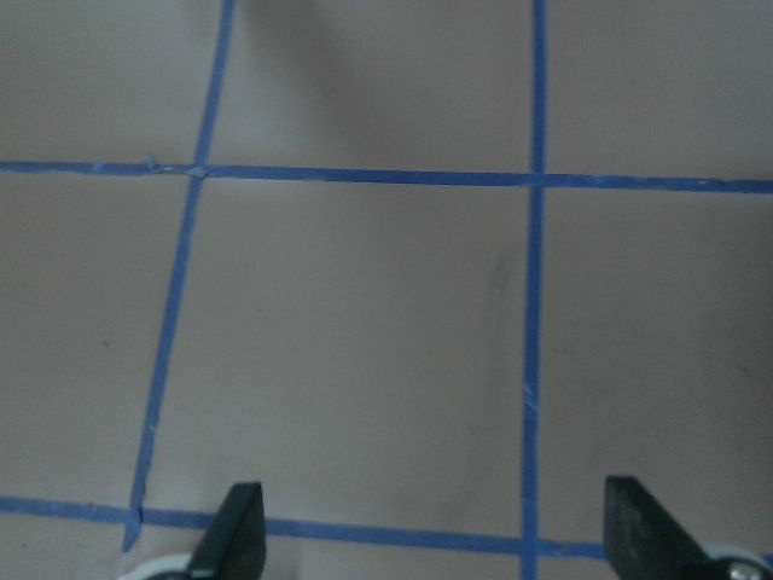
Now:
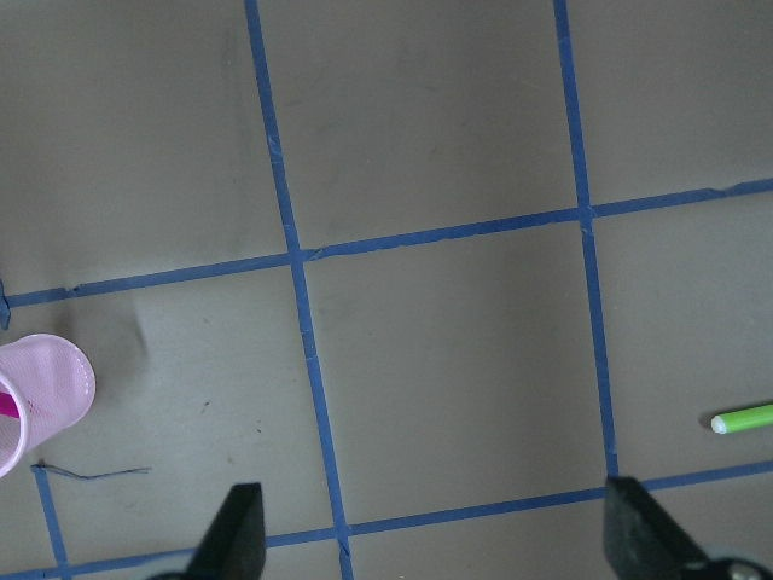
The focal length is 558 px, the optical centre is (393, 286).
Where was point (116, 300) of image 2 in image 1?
[279, 548]
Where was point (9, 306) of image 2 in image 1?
[142, 520]
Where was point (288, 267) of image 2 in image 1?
[516, 558]
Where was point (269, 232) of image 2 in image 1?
[501, 505]
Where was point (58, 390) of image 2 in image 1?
out of view
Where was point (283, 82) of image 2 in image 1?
[554, 324]
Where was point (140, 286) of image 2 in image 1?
[315, 537]
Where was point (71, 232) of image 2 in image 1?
[253, 444]
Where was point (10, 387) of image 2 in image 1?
out of view
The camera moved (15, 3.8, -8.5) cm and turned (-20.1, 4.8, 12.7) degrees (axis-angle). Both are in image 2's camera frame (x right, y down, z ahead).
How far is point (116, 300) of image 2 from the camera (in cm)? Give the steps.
In image 1: (279, 548)
Lens distortion: small
Corrected for the turn = (279, 548) rotated by (20.1, -4.8, -12.7) degrees = (278, 360)
Shift in x = 278 - 116 = 162 px
Pixels from centre = 278 - 393 = -115 px
Depth = (focal length * move right - pixels from centre * move ahead) / shift = (558 * 15 - (-115) * (-8.5)) / 162 = (8370 - 977.5) / 162 = 7392.5 / 162 = 45.6 cm
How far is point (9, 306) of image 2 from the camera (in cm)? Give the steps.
In image 1: (142, 520)
Lens distortion: small
Corrected for the turn = (142, 520) rotated by (20.1, -4.8, -12.7) degrees = (145, 368)
Shift in x = 145 - 9 = 136 px
Pixels from centre = 145 - 393 = -248 px
Depth = (focal length * move right - pixels from centre * move ahead) / shift = (558 * 15 - (-248) * (-8.5)) / 136 = (8370 - 2108) / 136 = 6262 / 136 = 46.0 cm
